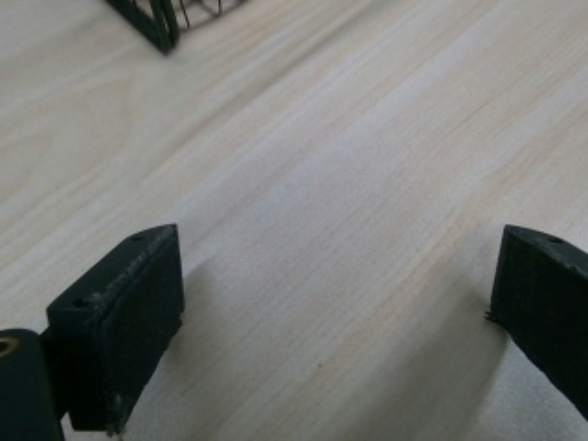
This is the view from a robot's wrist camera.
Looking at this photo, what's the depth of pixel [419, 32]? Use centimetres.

14.3 centimetres

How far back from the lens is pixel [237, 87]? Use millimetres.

135 millimetres

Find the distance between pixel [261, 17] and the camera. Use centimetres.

14.8 centimetres

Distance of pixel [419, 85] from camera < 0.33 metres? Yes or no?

yes

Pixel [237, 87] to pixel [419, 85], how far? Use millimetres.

62 millimetres

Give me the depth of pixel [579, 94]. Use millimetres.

131 millimetres

